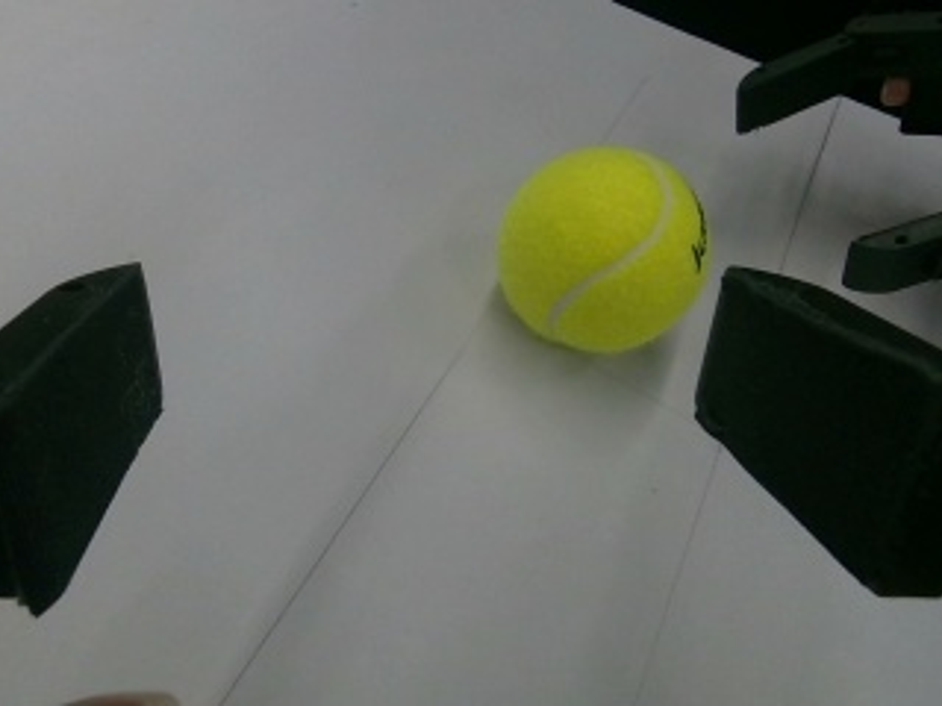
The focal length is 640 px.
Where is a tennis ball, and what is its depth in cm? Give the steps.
Position in the image: (601, 254)
Edges: (498, 250), (707, 250)
Span in the image = 707 - 498 = 209 px
Actual span ≈ 6.2 cm
Depth = focal length * actual span / span in the image = 640 * 6.2 / 209 = 19.0 cm
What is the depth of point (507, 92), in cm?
31.0
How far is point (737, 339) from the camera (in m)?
0.087
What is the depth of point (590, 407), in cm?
21.8
